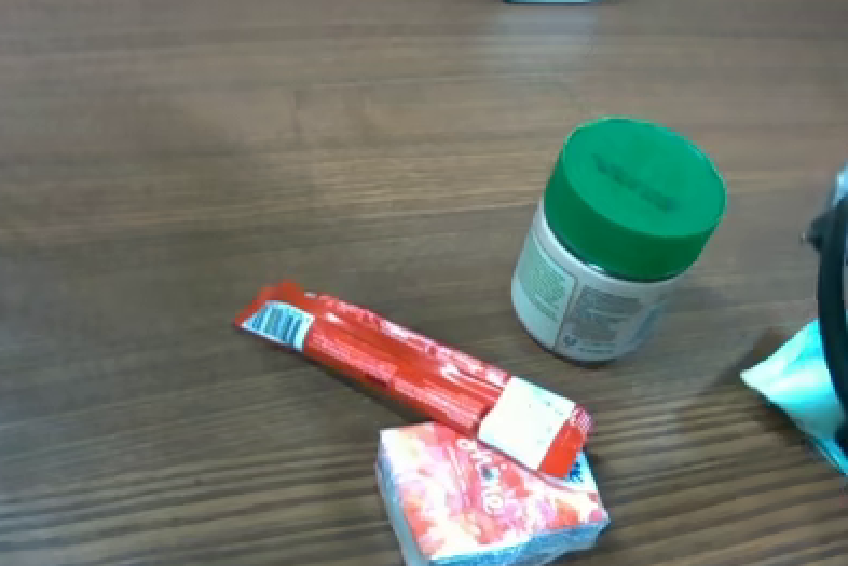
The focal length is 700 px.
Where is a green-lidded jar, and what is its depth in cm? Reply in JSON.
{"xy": [628, 212], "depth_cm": 25.1}
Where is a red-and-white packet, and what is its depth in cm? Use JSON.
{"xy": [495, 407], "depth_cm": 25.2}
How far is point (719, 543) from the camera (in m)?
0.280
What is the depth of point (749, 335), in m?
0.344
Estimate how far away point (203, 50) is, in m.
0.389
